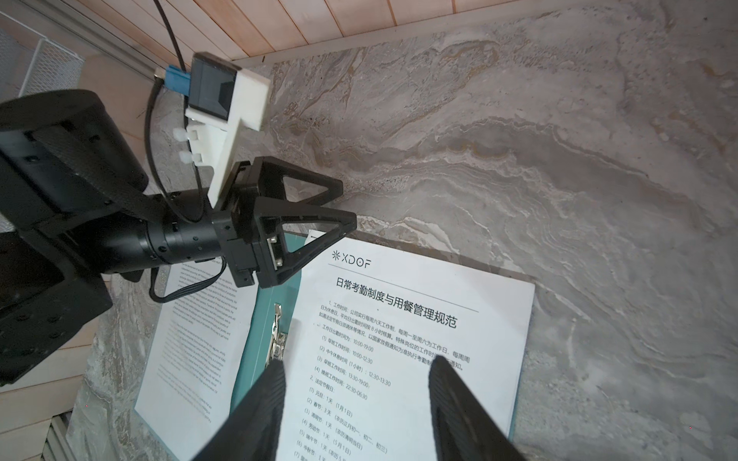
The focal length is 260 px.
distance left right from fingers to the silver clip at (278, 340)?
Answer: Should be 80mm left.
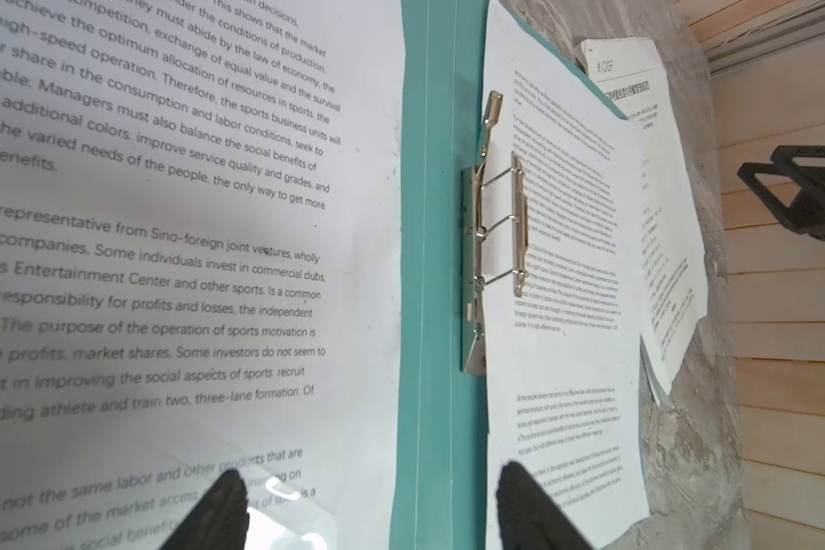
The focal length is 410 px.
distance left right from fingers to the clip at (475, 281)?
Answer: Should be 52mm right.
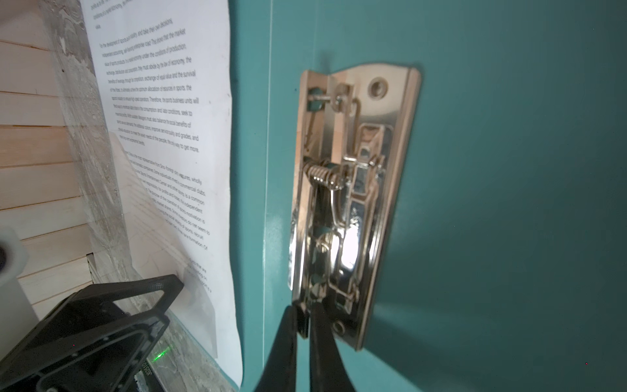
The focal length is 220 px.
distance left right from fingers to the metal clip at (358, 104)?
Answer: Should be 20mm right.
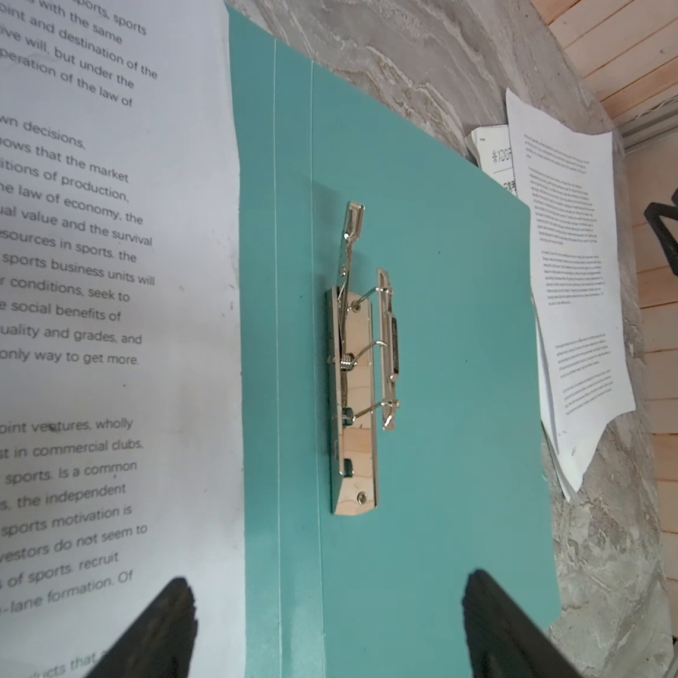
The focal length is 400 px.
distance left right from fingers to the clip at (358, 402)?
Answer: Should be 16mm right.
